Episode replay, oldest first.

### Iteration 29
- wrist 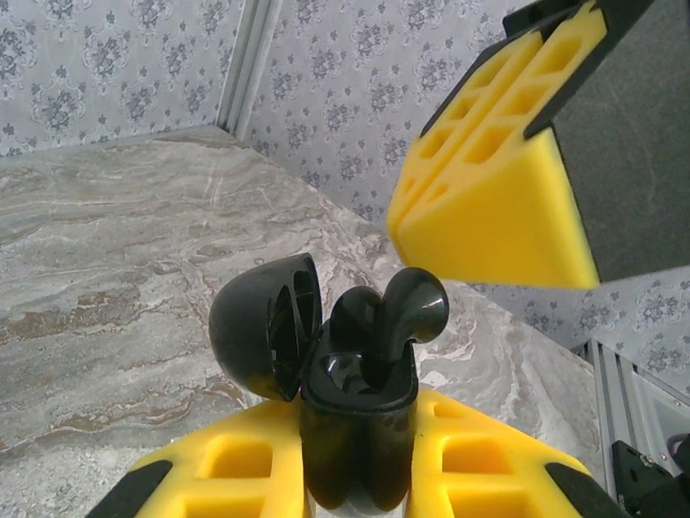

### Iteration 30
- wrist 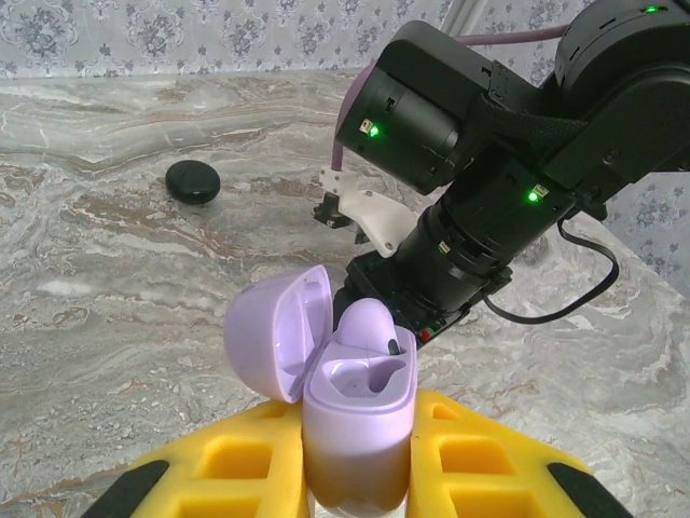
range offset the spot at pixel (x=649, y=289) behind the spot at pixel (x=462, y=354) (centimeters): 18.1
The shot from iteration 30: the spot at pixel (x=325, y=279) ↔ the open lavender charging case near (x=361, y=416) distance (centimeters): 4.4
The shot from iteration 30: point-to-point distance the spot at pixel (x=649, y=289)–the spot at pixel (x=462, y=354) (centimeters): 35.8
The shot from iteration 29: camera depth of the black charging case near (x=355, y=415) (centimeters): 6.4
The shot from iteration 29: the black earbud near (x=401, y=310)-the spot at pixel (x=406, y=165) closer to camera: black earbud near (x=401, y=310)
